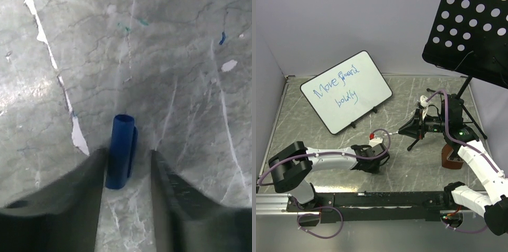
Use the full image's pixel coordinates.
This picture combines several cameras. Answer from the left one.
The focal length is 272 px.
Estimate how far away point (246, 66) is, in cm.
14.1
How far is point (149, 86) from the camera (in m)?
0.139
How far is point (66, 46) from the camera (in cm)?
12.5
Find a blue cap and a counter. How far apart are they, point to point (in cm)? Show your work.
Blue cap: at (122, 135), depth ≈ 13.9 cm
Counter: at (230, 129), depth ≈ 15.6 cm
Gap in the image plane ≈ 6.1 cm
Depth gap = 15.6 − 13.9 = 1.7 cm
Straight-line distance = √(gap in the image plane² + depth gap²) = √(6.1² + 1.7²) = 6.3 cm
